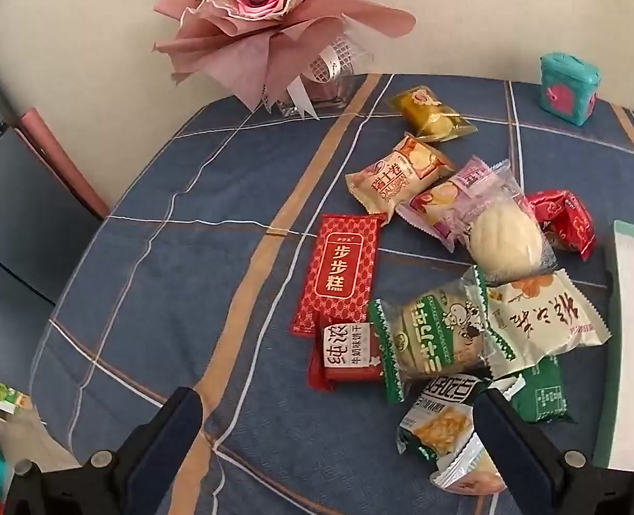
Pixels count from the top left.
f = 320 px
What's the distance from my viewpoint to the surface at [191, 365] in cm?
26 cm
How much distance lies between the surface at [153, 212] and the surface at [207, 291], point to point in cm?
22 cm
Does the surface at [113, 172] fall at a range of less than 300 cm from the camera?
yes
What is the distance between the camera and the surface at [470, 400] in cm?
14 cm
